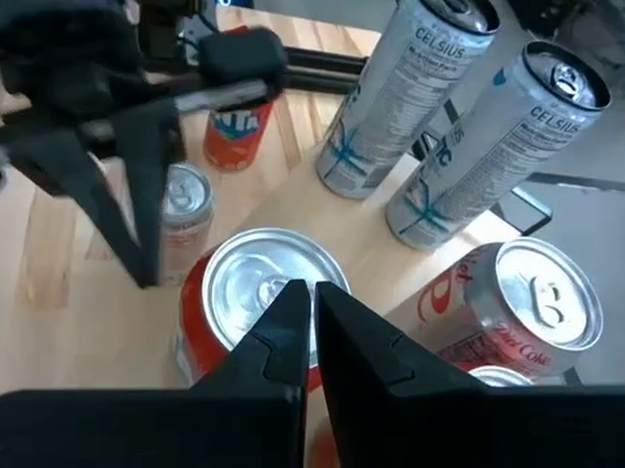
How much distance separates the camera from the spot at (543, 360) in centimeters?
around 18 centimeters
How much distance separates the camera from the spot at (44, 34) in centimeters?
around 16 centimeters
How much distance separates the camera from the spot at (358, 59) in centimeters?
around 69 centimeters
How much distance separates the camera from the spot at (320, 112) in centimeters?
around 62 centimeters
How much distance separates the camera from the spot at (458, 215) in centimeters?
around 30 centimeters
